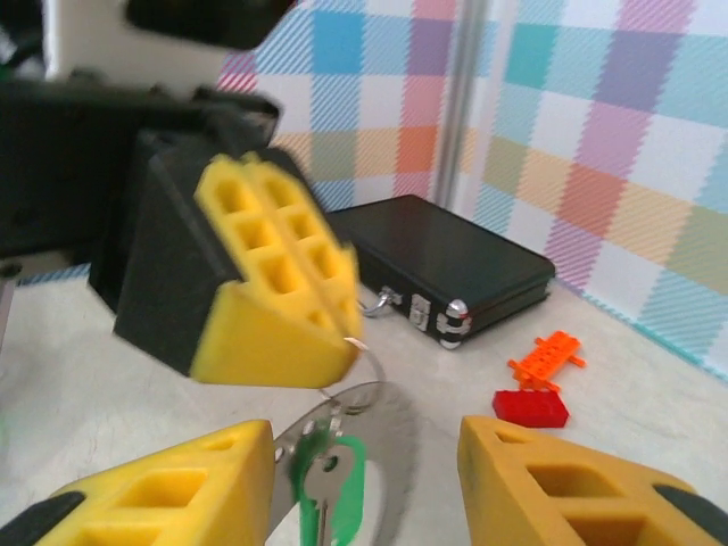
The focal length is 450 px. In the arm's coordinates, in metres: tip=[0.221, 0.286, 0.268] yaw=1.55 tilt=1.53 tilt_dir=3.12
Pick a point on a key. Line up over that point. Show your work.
Key: pixel (345, 476)
Going straight down, the gripper lands: below the image
Offset right in the image: about -0.002 m
Offset up in the image: about 0.016 m
Image right, in the arm's axes = (cos(yaw), sin(yaw)) = (cos(1.55), sin(1.55)) = (0.021, 1.000)
Image up, in the arm's axes = (-sin(yaw), cos(yaw)) = (-1.000, 0.021)
Move = offset right * image right + offset up * image up = -0.002 * (0.021, 1.000) + 0.016 * (-1.000, 0.021) = (-0.016, -0.002) m
Goal = tip + move = (0.221, 0.286) + (-0.016, -0.002) = (0.205, 0.284) m
Length of the move = sqrt((-0.016)^2 + (-0.002)^2) = 0.016 m
Lined up before moving (within 0.02 m)? 0.016 < 0.02, so yes
